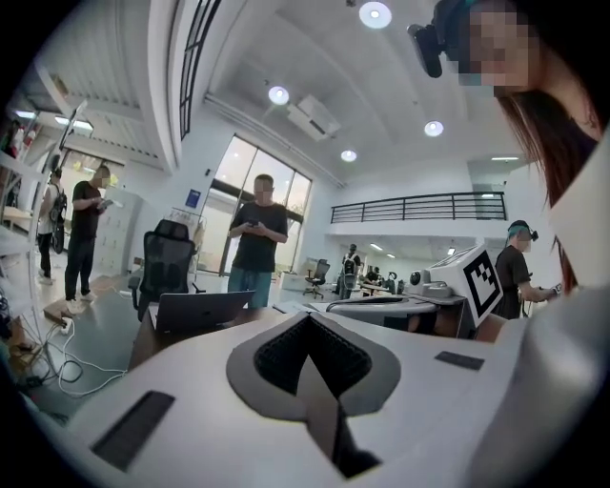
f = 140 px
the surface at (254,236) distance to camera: 1.20 m
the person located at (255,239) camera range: 1.20 m
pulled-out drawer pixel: no pulled-out drawer in this image
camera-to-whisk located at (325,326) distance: not in this picture
